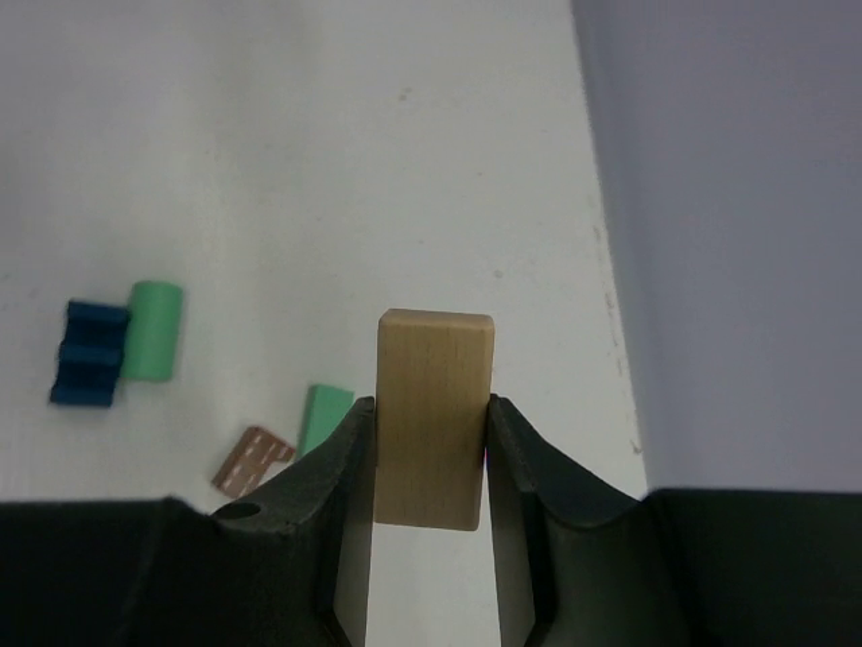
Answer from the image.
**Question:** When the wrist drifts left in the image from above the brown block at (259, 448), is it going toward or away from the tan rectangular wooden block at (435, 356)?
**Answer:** away from

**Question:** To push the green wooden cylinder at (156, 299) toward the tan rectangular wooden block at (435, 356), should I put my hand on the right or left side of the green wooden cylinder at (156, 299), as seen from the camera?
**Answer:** left

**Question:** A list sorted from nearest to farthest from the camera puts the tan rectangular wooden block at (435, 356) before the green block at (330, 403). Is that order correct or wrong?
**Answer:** correct

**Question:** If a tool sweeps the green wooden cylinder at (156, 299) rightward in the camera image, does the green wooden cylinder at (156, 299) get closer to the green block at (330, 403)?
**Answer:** yes

